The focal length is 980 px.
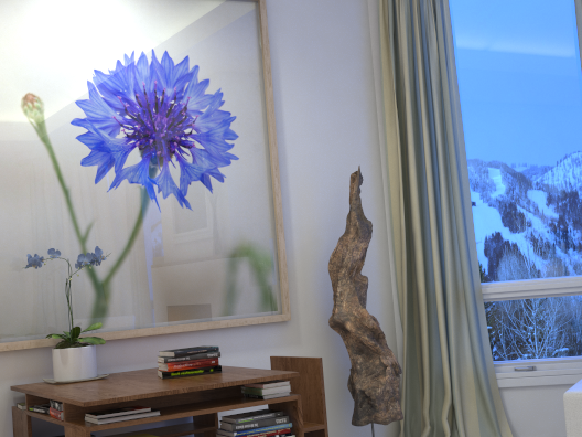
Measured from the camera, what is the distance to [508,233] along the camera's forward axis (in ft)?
15.0

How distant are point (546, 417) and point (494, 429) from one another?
0.25 meters

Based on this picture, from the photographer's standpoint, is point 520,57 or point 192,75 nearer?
point 192,75

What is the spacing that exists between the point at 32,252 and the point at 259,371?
3.40 ft

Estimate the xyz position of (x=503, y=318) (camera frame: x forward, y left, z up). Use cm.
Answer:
(449, -98, -46)

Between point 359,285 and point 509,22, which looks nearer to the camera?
point 359,285

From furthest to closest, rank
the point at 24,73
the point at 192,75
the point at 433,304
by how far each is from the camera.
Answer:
the point at 433,304, the point at 192,75, the point at 24,73

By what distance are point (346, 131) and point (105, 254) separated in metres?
1.30

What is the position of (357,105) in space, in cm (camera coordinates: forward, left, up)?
(461, -32, 53)

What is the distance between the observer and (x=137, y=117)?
4051mm

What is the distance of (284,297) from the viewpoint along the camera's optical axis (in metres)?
4.29

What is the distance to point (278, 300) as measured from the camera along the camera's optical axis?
4.29m

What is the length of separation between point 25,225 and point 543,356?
2.35 metres

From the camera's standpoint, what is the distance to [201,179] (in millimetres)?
4167

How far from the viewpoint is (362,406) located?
4.18 metres

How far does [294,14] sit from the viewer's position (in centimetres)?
448

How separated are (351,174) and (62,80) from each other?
130cm

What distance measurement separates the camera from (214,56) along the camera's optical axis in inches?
167

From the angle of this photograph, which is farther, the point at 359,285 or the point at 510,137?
the point at 510,137

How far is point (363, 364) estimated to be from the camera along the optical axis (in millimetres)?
4234

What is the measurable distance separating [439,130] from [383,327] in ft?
3.12

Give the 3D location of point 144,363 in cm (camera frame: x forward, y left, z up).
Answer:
(398, 59, -59)

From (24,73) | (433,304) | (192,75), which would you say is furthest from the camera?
(433,304)
